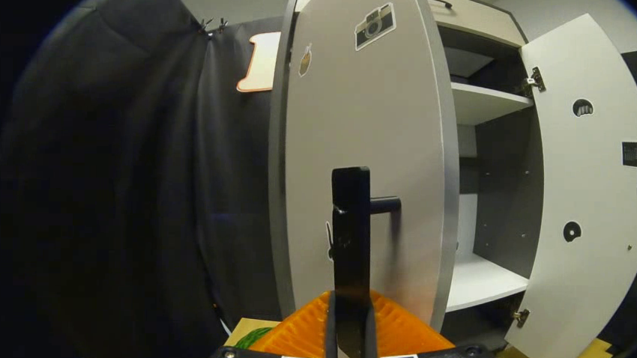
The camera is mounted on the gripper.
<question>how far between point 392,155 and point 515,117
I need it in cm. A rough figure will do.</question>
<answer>About 49 centimeters.</answer>
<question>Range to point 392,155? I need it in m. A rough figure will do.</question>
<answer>About 0.13 meters.</answer>
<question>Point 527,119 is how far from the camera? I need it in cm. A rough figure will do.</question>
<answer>About 34 centimeters.</answer>
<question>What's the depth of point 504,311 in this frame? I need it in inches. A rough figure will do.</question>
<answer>About 14 inches.</answer>
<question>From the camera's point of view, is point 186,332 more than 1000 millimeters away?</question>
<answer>No.</answer>
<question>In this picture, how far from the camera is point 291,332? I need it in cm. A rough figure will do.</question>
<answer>About 9 centimeters.</answer>
